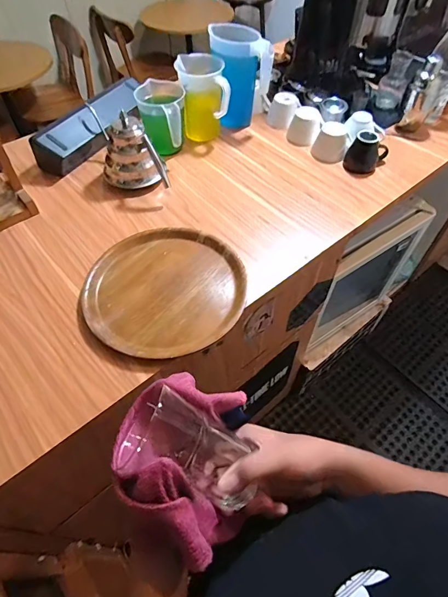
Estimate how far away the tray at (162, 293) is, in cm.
68.1
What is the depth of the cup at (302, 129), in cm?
97.1
